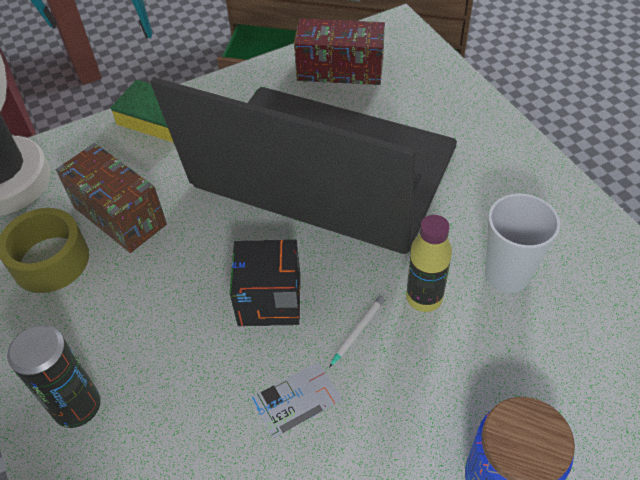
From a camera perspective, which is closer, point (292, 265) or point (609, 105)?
point (292, 265)

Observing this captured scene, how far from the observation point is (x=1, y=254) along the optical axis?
0.845 meters

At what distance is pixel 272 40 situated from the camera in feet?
7.303

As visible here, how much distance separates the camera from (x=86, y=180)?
875 millimetres

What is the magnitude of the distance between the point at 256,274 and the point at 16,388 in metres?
0.298

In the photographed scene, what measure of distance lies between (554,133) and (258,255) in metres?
1.547

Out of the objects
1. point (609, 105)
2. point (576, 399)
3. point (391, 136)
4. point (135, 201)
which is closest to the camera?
point (576, 399)

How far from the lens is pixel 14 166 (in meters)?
0.936

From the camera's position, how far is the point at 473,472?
66.5 cm

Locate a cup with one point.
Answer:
(521, 228)

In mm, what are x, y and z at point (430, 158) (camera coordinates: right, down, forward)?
(151, -112, 966)

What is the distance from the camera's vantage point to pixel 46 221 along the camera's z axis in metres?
0.893

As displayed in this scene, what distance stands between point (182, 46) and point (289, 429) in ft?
6.344

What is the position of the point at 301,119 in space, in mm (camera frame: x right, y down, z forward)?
(-20, -128, 747)

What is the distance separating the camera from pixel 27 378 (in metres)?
0.662

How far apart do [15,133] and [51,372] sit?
1.392 meters

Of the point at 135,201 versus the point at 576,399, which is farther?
the point at 135,201

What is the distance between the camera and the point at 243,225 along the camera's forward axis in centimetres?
92.1
